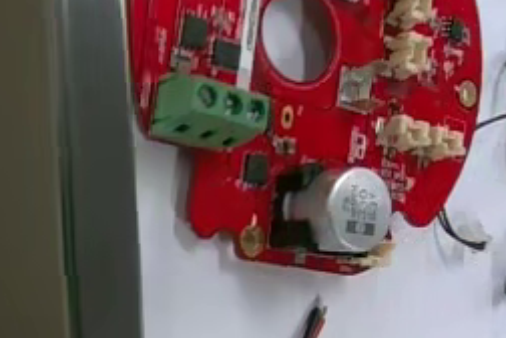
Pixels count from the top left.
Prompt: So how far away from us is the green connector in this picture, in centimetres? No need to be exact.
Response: 14

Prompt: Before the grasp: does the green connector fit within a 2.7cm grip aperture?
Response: yes

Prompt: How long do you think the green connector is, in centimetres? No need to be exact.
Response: 2

